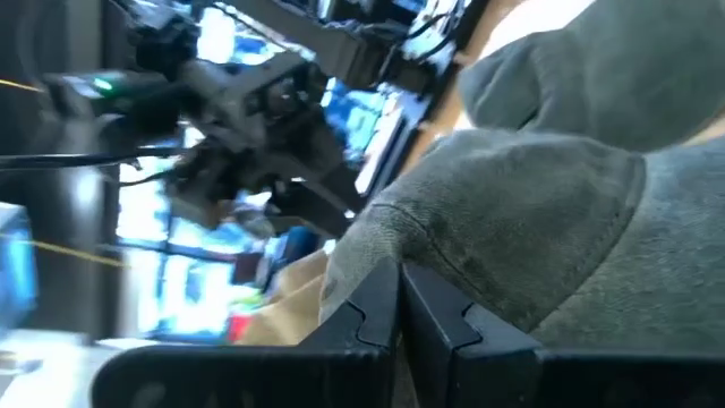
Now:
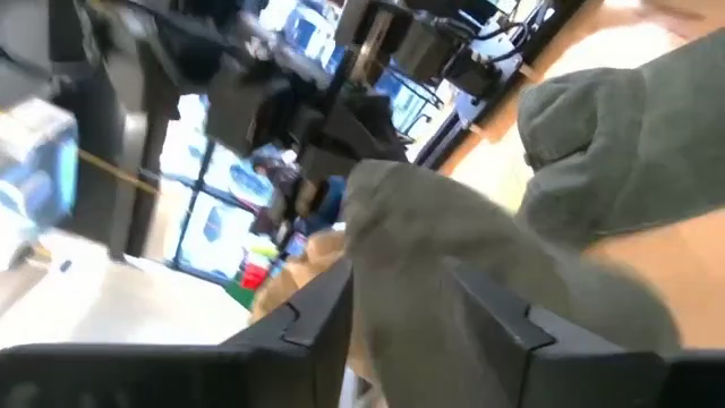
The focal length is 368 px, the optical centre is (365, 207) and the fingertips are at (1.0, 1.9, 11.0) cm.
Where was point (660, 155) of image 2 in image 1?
[610, 102]
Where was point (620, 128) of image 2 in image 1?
[564, 83]
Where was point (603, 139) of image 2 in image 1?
[552, 99]
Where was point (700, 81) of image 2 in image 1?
[628, 20]
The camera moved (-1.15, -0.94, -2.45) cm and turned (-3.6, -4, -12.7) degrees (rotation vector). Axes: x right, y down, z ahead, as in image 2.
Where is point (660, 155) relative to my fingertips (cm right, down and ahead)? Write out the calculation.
Match in image 1: (610, 102)
Lens distortion: small
Corrected for the turn = (610, 102) rotated by (3.6, 4, 12.7) degrees = (675, 134)
Shift in y = 134 − 155 = -21 px
Pixels from centre = 134 − 207 = -73 px
Depth = (focal length × move down − pixels from centre × move ahead) ÷ shift = (368 × (-0.94) − (-73) × (-2.45)) ÷ (-21) = (-345.92 − 178.85) ÷ (-21) = -524.77 ÷ (-21) = 25.0 cm
Right of the camera ≈ 20.3 cm
Down from the camera ≈ -3.6 cm
From the fingertips = (right, down, depth) − fingertips = (20.3, -3.6, 25.0) − (1.0, 1.9, 11.0) = (19.3, -5.5, 14.0) cm
Between the fingers? no
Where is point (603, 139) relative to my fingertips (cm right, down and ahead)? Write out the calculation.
Match in image 1: (552, 99)
Lens distortion: small
Corrected for the turn = (552, 99) rotated by (3.6, 4, 12.7) degrees = (612, 118)
Shift in y = 118 − 139 = -21 px
Pixels from centre = 118 − 207 = -89 px
Depth = (focal length × move down − pixels from centre × move ahead) ÷ shift = (368 × (-0.94) − (-89) × (-2.45)) ÷ (-21) = (-345.92 − 218.05) ÷ (-21) = -563.97 ÷ (-21) = 26.9 cm
Right of the camera ≈ 17.6 cm
Down from the camera ≈ -5.0 cm
From the fingertips = (right, down, depth) − fingertips = (17.6, -5.0, 26.9) − (1.0, 1.9, 11.0) = (16.6, -6.9, 15.9) cm
Between the fingers? no
